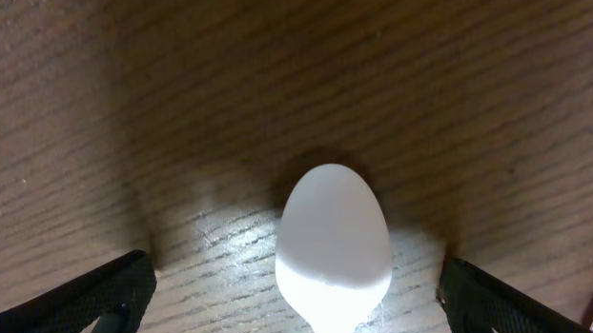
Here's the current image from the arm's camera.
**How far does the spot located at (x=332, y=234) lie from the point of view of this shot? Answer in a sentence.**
It's roughly 88 mm from the lens.

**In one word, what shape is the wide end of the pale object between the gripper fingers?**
Oval

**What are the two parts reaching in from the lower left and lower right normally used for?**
Gripping and picking up objects

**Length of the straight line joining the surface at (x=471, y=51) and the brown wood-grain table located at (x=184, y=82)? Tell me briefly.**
Best guess: 72 mm.

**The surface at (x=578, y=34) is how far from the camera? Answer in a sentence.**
It's about 73 mm away.

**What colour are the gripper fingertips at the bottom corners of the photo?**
The gripper fingertips are black.

